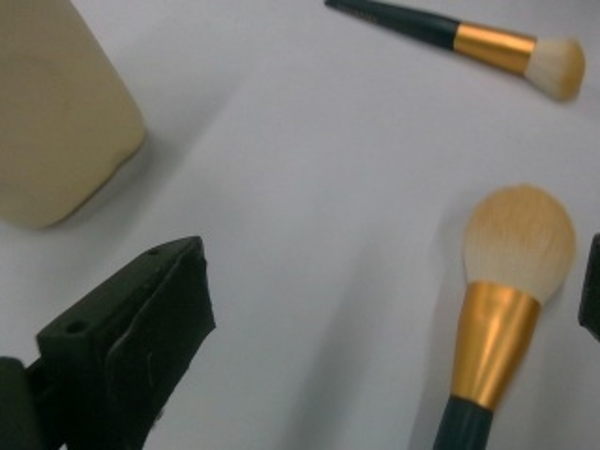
- The gold ferrule located at <499, 314> from the brush located at <522, 231>, distance? Answer in a sentence.
- The real-world distance between the gold ferrule located at <499, 314> and the brush located at <522, 231> is approximately 3.4 centimeters.
- With the gripper opened to 5 centimeters, will the gold ferrule located at <499, 314> fit between the fingers? Answer yes or no.
- Yes.
- How long does the gold ferrule located at <499, 314> measure from end to end? Answer in a sentence.
- The longest measurement of the gold ferrule located at <499, 314> is around 4.4 centimeters.
